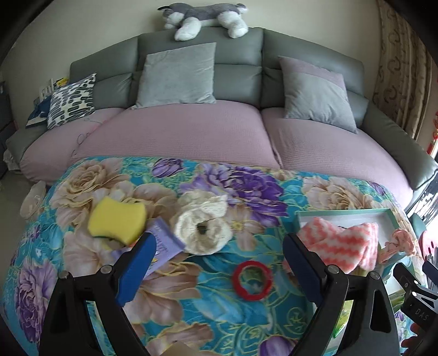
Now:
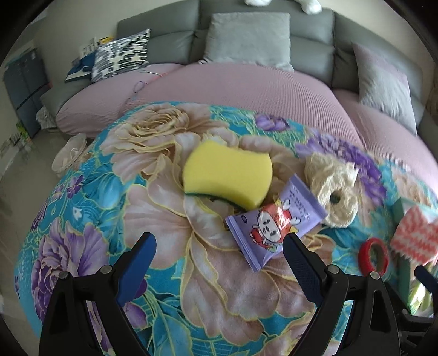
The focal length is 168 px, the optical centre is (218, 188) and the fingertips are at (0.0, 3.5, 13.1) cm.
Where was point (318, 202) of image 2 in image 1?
[176, 236]
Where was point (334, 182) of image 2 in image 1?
[194, 217]
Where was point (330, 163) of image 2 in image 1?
[191, 201]
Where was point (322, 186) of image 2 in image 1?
[178, 223]
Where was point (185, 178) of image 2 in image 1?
[89, 227]
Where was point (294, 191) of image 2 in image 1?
[154, 230]
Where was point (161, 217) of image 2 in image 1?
[82, 253]
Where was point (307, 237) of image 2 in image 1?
[173, 264]
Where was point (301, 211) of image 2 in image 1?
[159, 245]
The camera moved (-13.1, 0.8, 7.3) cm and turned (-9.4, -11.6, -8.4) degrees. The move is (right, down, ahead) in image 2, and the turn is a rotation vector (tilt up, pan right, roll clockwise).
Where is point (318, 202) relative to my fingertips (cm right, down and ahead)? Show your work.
In image 1: (176, 236)
Lens distortion: too large to triangulate
Depth by eye ~ 16.5 cm
Right of the camera ~ 11.3 cm
Down from the camera ~ 1.5 cm
Offset = (right, down, depth) - fingertips = (11.3, 1.5, 16.5) - (0.0, 3.5, 13.1) = (11.3, -2.0, 3.4) cm
Between the fingers? no
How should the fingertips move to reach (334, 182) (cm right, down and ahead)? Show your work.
In image 1: (194, 217)
Lens distortion: too large to triangulate
Depth by eye ~ 17.0 cm
Right of the camera ~ 14.1 cm
Down from the camera ~ -0.8 cm
Offset = (right, down, depth) - fingertips = (14.1, -0.8, 17.0) - (0.0, 3.5, 13.1) = (14.1, -4.3, 3.9) cm
Between the fingers? no
